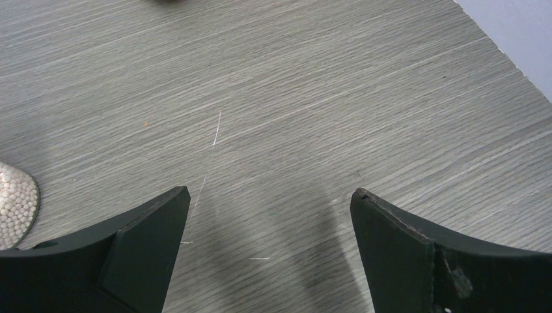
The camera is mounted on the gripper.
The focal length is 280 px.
Question: what is distance between the surface at (38, 217) and the surface at (110, 276)
Answer: Roughly 0.149 meters

Question: So is the surface at (183, 223) further from the camera than 0.06 meters, would you say?
Answer: Yes

Question: How far does the surface at (114, 114) lie from the point of view of this shot?
Answer: Roughly 0.211 meters

